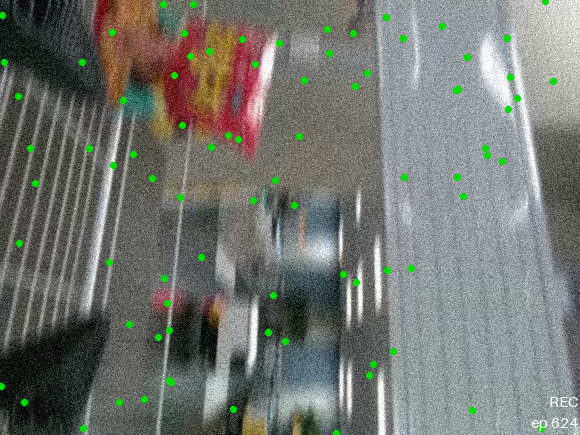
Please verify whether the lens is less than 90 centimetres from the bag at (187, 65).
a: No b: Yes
b

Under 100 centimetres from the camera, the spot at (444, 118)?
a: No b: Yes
b

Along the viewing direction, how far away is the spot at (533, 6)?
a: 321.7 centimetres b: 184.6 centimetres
b

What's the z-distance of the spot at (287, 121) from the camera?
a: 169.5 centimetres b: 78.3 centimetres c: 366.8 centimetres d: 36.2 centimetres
a

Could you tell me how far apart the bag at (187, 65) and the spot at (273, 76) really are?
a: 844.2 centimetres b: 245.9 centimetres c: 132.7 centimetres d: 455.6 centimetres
c

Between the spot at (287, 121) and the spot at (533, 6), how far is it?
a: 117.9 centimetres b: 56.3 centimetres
a

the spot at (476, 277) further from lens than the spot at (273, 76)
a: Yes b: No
b

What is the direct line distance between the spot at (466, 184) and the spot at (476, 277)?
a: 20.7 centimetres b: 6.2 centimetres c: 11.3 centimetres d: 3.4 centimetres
c

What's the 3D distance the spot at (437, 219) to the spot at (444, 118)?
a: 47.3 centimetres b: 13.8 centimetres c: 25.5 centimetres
b

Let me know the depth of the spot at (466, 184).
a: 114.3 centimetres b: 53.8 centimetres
b

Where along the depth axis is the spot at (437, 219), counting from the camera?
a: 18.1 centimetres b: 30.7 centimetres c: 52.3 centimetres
c

